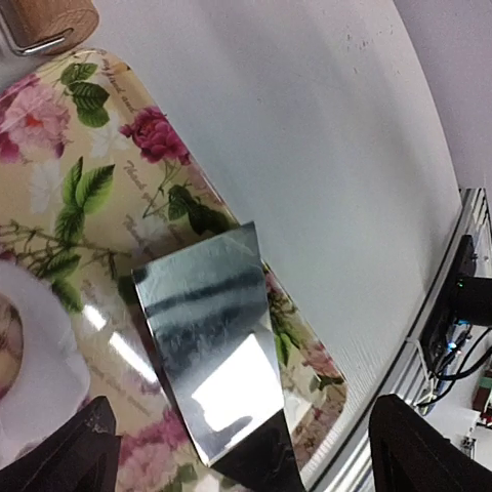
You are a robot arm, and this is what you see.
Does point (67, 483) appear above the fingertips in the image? no
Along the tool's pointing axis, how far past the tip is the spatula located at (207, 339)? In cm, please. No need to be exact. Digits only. 7
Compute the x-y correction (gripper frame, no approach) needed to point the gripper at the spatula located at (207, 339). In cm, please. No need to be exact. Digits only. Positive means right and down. (-2, 3)
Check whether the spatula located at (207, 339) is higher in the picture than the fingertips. yes
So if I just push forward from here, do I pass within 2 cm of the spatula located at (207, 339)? no
